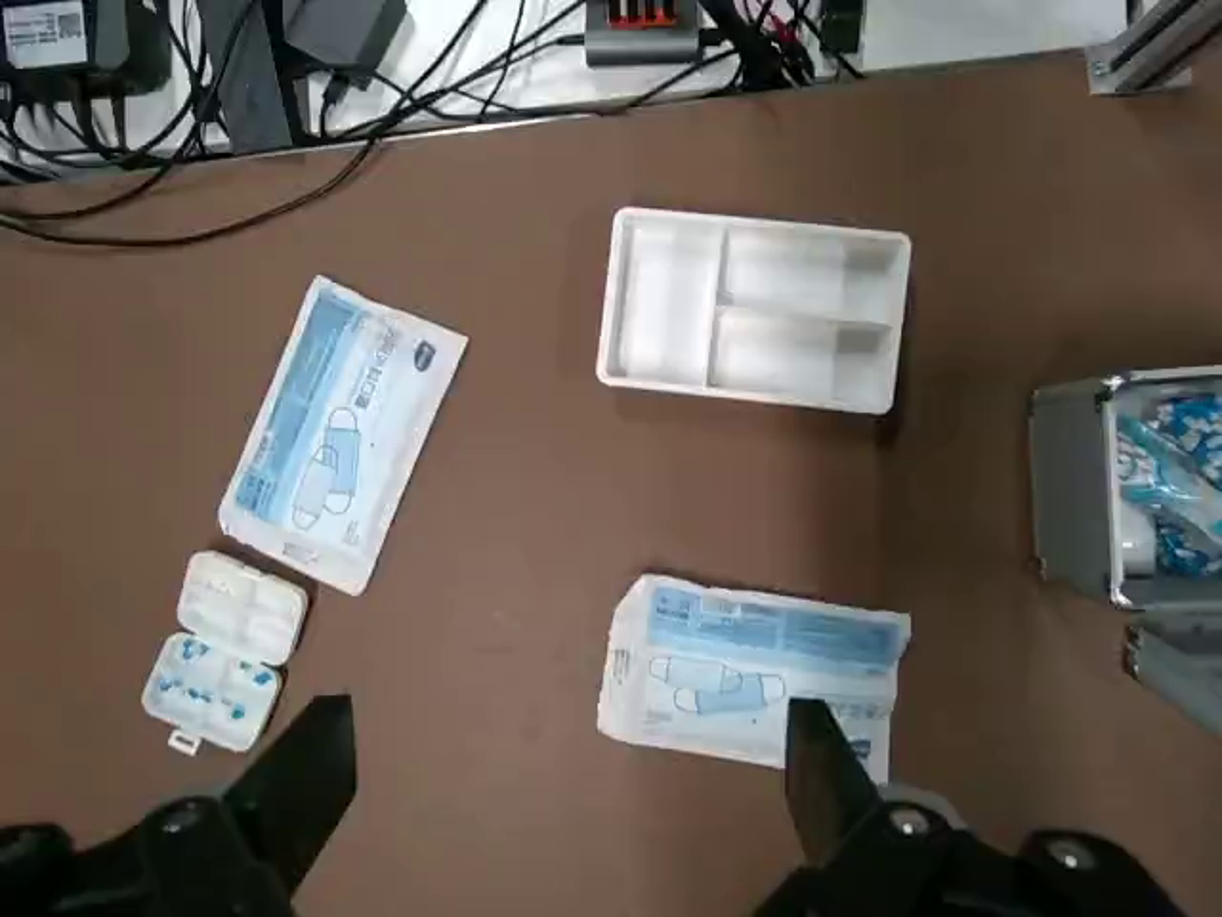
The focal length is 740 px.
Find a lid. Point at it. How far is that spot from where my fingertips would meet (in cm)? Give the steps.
Where the fingertips would meet: at (575, 709), depth ≈ 15.6 cm
Lid: at (243, 610), depth ≈ 64.8 cm
Ahead = object depth - fingertip depth = 64.8 - 15.6 = 49.2 cm
Right of the fingertips ≈ -31.8 cm
Down from the fingertips ≈ 7.4 cm
Straight-line distance = √(ahead² + right² + down²) = √(49.2² + (-31.8)² + 7.4²) = 59.0 cm
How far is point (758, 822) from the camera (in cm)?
62.5
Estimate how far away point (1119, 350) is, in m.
0.596
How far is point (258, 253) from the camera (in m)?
0.656
